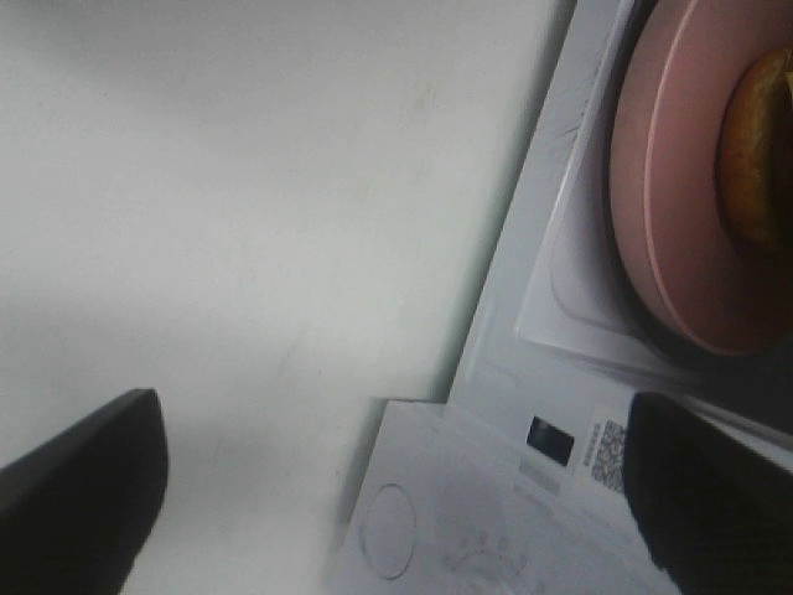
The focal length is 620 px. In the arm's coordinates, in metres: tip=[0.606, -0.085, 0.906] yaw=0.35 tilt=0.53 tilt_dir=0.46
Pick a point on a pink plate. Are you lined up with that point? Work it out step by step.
Pink plate: pixel (720, 296)
Going straight down, the gripper lands at: (197, 251)
Error right in the image ≈ 0.239 m
Error up in the image ≈ -0.038 m
Image right, in the arm's axes = (cos(yaw), sin(yaw)) = (cos(0.35), sin(0.35)) = (0.939, 0.343)
Image up, in the arm's axes = (-sin(yaw), cos(yaw)) = (-0.343, 0.939)
Move = error right × image right + error up × image up = 0.239 × (0.939, 0.343) + (-0.038) × (-0.343, 0.939) = (0.237, 0.046) m
New position = tip + move = (0.606, -0.085) + (0.237, 0.046) = (0.843, -0.039) m
Length of the move = √(0.237² + 0.046²) = 0.241 m
Lined up (within 0.02 m)? 0.241 ≥ 0.02, so no
